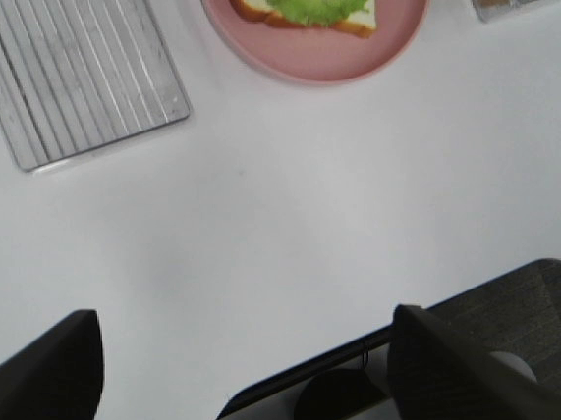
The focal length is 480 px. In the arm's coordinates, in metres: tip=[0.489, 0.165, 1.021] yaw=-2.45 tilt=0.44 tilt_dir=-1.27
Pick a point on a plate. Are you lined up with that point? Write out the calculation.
Plate: at (302, 54)
Going straight down, the gripper lands at: (174, 266)
Gap right in the image ≈ 0.107 m
Gap up in the image ≈ 0.188 m
Image right, in the arm's axes = (cos(yaw), sin(yaw)) = (cos(-2.45), sin(-2.45)) = (-0.770, -0.638)
Image up, in the arm's axes = (-sin(yaw), cos(yaw)) = (0.638, -0.770)
Move = gap right · image right + gap up · image up = 0.107 · (-0.770, -0.638) + 0.188 · (0.638, -0.770) = (0.038, -0.213) m
Target = tip + move = (0.489, 0.165) + (0.038, -0.213) = (0.527, -0.048) m
Length of the move = √(0.038² + (-0.213)²) = 0.216 m
Lined up (within 0.02 m)? 0.216 ≥ 0.02, so no
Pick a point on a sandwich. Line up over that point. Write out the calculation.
Sandwich: at (352, 17)
Going straight down, the gripper lands at: (174, 266)
Gap right in the image ≈ 0.144 m
Gap up in the image ≈ 0.217 m
Image right, in the arm's axes = (cos(yaw), sin(yaw)) = (cos(-2.45), sin(-2.45)) = (-0.770, -0.638)
Image up, in the arm's axes = (-sin(yaw), cos(yaw)) = (0.638, -0.770)
Move = gap right · image right + gap up · image up = 0.144 · (-0.770, -0.638) + 0.217 · (0.638, -0.770) = (0.028, -0.259) m
Target = tip + move = (0.489, 0.165) + (0.028, -0.259) = (0.517, -0.094) m
Length of the move = √(0.028² + (-0.259)²) = 0.261 m
Lined up already (within 0.02 m)? 0.261 ≥ 0.02, so no
